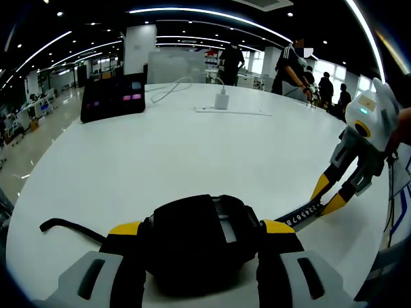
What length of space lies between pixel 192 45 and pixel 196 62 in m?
5.624

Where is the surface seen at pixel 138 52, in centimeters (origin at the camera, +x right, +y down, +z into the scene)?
(-198.4, -299.9, 310.4)

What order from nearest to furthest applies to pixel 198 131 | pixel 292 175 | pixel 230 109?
pixel 292 175, pixel 198 131, pixel 230 109

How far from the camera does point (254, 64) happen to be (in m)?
5.054

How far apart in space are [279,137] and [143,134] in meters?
0.362

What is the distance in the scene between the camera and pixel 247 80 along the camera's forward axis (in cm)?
364.5

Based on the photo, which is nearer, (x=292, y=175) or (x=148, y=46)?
(x=292, y=175)

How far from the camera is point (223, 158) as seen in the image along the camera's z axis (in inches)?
10.39

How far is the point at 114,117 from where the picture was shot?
1.232ft

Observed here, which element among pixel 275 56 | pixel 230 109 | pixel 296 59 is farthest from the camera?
pixel 275 56

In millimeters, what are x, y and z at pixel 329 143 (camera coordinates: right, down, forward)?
(481, -44, 404)

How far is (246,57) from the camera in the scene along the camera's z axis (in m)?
5.127

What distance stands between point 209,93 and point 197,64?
0.472 meters

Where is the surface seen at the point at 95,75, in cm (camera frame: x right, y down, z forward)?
(-394.8, -286.4, 341.2)

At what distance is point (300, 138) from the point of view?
1.264 ft

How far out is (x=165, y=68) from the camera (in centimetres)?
89.9

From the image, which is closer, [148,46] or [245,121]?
[245,121]

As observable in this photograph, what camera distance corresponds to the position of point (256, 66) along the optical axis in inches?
197.25

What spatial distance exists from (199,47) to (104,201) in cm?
670.5

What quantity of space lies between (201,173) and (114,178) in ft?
0.457

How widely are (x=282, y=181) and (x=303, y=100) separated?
154.9 centimetres

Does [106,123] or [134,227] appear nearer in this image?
[134,227]

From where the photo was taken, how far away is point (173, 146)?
0.917ft
